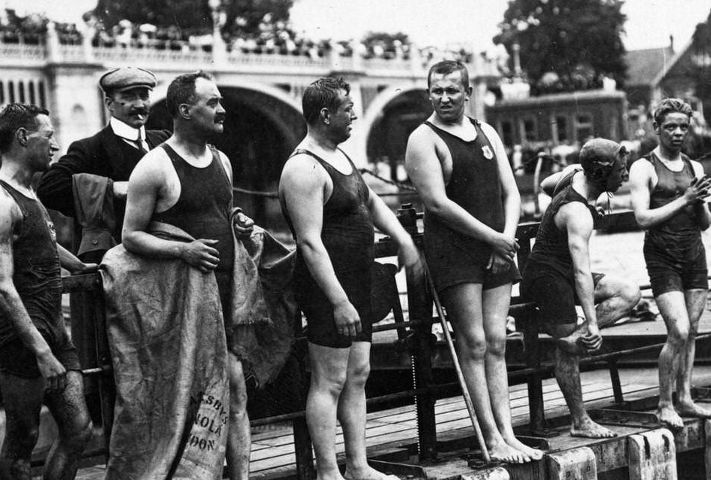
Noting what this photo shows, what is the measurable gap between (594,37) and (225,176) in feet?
171

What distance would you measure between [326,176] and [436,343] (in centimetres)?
294

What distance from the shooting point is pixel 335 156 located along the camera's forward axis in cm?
569

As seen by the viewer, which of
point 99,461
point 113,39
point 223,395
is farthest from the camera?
point 113,39

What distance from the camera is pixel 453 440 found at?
6.94 m

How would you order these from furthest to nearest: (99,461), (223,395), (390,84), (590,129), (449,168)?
(590,129), (390,84), (99,461), (449,168), (223,395)

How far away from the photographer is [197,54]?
133ft

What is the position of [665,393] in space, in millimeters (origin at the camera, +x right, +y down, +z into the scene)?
(1782, 880, 7120)

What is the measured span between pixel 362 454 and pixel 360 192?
1.24 metres

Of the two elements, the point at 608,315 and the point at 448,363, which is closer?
the point at 608,315

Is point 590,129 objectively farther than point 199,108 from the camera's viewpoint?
Yes

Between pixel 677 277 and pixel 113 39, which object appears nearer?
pixel 677 277

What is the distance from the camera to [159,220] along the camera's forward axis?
518cm

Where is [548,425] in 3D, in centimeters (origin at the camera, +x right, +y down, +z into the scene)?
(112, 108, 724)

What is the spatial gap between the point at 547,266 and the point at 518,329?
329 cm

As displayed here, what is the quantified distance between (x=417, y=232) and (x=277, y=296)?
4.24 ft

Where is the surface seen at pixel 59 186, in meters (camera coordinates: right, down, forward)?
(-1.39, -0.25, 5.87)

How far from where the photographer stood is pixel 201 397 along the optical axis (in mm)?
5119

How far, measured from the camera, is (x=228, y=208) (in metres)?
5.39

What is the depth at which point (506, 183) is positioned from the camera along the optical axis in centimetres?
625

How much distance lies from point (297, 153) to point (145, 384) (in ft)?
4.10

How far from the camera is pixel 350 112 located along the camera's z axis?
5.70 metres

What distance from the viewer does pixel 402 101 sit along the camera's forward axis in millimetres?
52410
